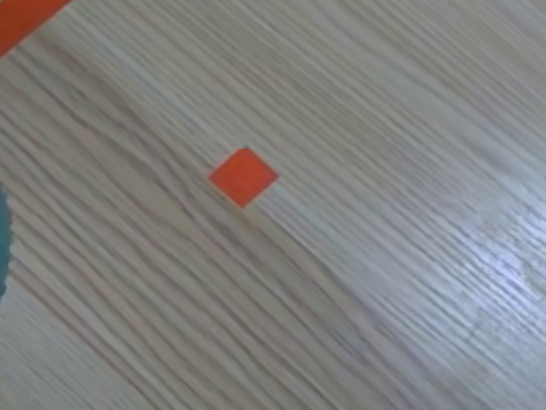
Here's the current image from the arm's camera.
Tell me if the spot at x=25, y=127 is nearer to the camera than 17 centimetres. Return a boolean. False
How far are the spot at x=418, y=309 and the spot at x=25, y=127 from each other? Around 16.9 centimetres
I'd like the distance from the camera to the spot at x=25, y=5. Around 34.1 centimetres
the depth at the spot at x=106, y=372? Around 29.5 centimetres
